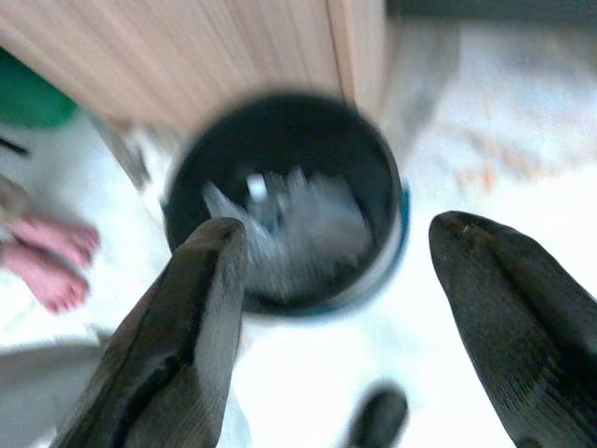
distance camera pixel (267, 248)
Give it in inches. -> About 20.7 inches.
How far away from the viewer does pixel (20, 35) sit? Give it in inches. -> About 21.4 inches.
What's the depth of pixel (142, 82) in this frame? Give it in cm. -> 61.2 centimeters from the camera.
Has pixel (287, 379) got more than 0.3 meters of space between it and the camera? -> Yes.
